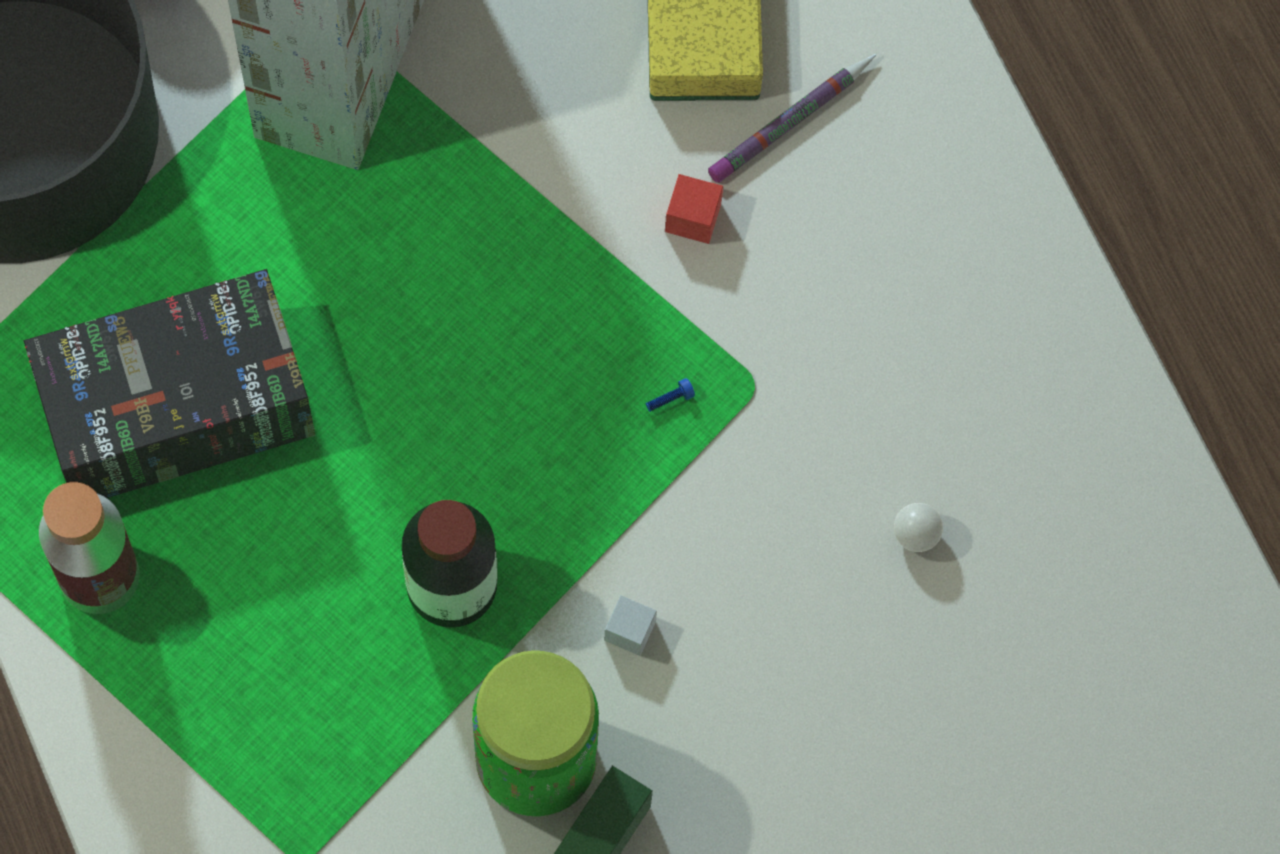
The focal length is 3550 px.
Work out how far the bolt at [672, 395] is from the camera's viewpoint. 1.98 m
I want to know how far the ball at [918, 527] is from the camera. 1.94 m
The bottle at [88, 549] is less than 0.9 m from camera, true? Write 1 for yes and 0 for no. 0
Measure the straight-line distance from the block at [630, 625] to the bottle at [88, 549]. 0.29 m
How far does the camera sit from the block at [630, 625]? 1.92 m
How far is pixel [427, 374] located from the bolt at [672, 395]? 0.14 m
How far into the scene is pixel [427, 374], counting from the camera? 1.99 m
